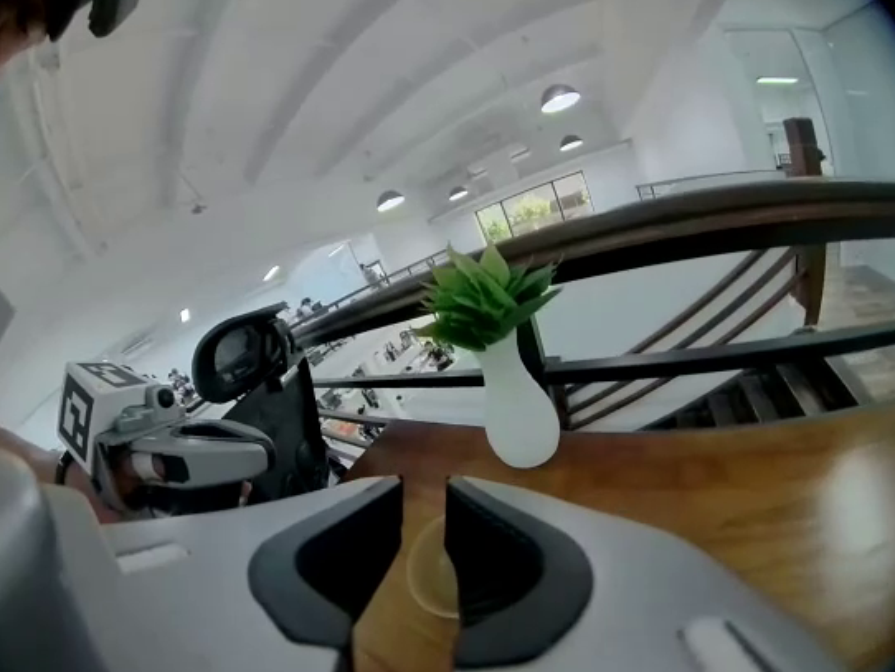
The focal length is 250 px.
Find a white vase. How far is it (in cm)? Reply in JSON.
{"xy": [522, 425], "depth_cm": 30.2}
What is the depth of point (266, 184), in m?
3.45
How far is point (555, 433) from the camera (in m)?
0.31
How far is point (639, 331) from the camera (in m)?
1.41
